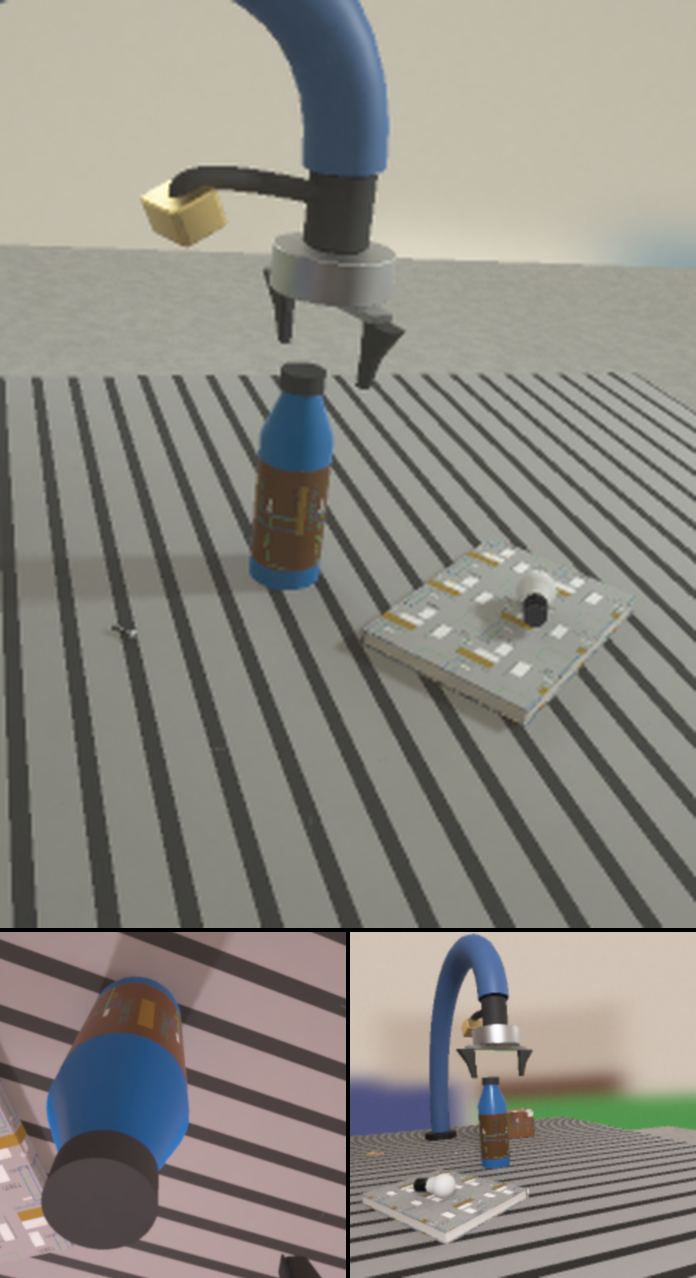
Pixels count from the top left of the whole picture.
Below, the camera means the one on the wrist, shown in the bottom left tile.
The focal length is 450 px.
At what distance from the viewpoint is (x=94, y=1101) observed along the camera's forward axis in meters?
0.131

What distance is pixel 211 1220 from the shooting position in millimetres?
323

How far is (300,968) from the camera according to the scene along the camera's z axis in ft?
0.781

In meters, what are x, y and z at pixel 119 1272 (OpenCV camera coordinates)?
(-0.041, 0.127, 0.347)

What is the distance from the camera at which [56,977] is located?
23.9 centimetres

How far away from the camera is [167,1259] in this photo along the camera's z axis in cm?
34.1

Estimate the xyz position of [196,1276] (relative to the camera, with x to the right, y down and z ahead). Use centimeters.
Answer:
(1.8, 13.1, 34.9)

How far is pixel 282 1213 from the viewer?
1.051ft

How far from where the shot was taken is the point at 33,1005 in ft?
0.807

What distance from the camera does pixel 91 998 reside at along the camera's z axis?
244 millimetres
